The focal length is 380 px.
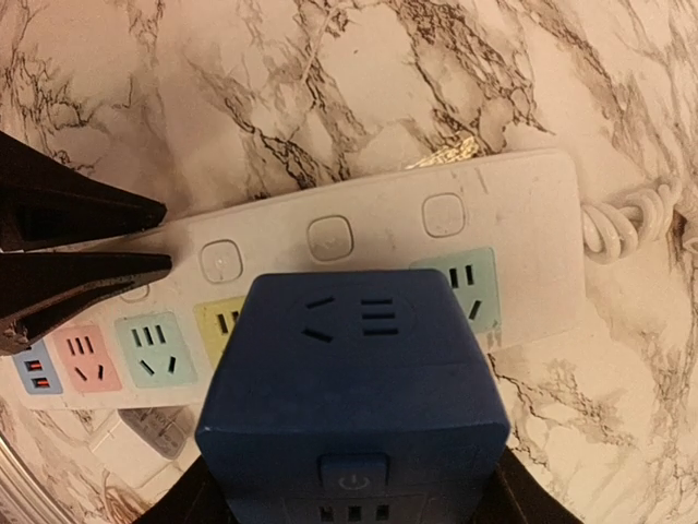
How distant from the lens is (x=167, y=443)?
164 millimetres

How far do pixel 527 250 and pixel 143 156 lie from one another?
17.3 centimetres

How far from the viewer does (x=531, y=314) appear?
0.463ft

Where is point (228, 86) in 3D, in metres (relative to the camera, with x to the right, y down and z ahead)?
(-0.050, -0.077, 0.151)

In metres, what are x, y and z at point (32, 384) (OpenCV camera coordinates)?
(-0.167, 0.068, 0.148)

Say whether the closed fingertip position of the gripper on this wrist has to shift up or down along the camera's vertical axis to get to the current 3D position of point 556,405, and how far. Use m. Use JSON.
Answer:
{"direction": "down", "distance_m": 0.032}

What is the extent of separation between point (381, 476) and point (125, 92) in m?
0.187

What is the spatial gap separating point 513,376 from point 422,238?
0.101 m

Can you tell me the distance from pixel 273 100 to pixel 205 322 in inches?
3.82

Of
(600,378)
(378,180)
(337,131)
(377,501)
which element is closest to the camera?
(377,501)

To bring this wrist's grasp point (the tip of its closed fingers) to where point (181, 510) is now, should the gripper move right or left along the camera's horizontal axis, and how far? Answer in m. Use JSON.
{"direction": "left", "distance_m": 0.031}

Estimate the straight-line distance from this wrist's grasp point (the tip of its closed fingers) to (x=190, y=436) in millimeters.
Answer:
132

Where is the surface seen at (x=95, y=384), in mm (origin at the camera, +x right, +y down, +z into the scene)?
(-117, 60, 147)

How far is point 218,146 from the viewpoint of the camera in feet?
0.513

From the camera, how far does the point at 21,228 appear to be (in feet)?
0.352

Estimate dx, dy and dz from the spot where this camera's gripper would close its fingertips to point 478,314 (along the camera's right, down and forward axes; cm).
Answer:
(5.3, -3.0, 4.6)

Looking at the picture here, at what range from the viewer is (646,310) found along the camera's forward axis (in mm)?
170

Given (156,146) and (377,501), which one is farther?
(156,146)

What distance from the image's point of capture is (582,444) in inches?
7.41

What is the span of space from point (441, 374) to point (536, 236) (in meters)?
0.090

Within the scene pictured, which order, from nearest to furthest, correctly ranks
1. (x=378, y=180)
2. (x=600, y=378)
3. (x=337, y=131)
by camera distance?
(x=378, y=180) < (x=337, y=131) < (x=600, y=378)

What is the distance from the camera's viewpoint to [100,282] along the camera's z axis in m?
0.104

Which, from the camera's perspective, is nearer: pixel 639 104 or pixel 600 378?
pixel 639 104

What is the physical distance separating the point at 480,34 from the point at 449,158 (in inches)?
2.50

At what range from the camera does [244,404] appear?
66mm

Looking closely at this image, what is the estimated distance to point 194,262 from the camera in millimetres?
136
